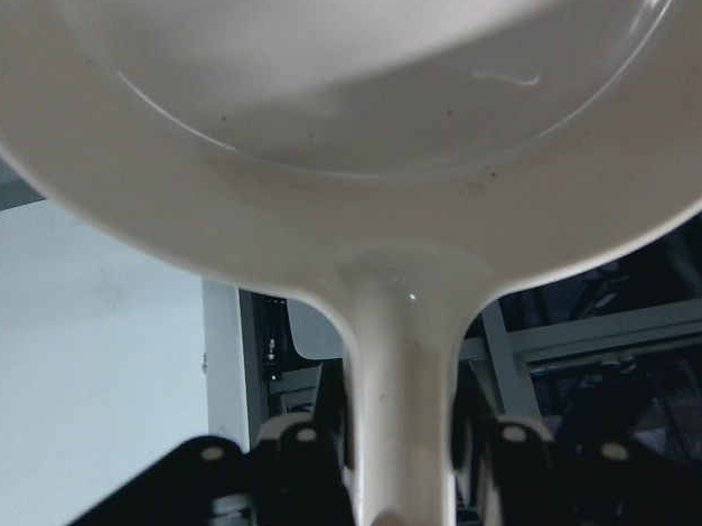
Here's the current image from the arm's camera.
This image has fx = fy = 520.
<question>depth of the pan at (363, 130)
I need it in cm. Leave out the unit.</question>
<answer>18.3</answer>
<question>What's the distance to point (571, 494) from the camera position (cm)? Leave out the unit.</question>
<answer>8.4</answer>
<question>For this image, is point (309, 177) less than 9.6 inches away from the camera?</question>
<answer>yes</answer>
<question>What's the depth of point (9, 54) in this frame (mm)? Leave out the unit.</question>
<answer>134</answer>
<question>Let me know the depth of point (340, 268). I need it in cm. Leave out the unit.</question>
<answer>15.3</answer>
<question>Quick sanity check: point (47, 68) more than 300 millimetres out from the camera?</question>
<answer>no</answer>
